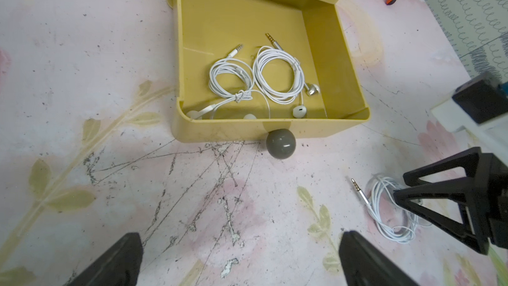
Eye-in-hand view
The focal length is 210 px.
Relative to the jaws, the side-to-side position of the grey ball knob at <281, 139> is 3.8cm to the right.
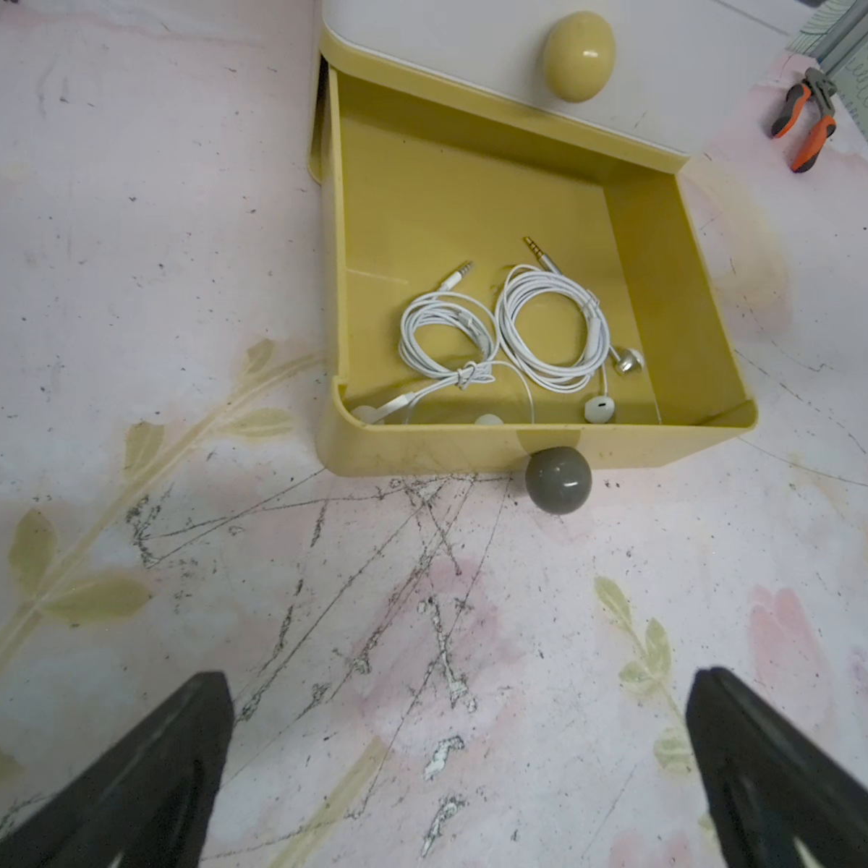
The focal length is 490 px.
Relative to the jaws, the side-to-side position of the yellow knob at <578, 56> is 4.6cm to the right.
